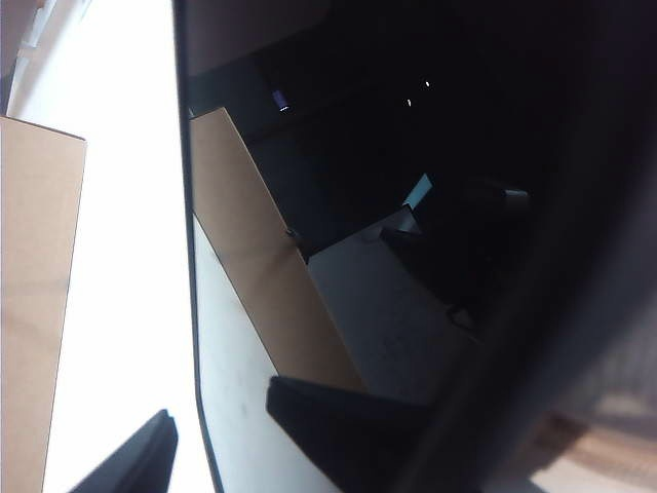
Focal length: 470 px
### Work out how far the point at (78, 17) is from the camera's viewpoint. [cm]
About 46.6 cm from the camera.

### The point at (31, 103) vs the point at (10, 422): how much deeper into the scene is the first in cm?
My estimate is 30.3 cm.

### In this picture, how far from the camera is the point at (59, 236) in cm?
Its depth is about 34.6 cm.

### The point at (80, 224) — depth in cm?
It's roughly 33.7 cm from the lens.

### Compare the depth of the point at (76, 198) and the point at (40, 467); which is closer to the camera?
The point at (40, 467), it seems.

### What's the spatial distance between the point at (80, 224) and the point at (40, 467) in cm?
roughly 16.4 cm

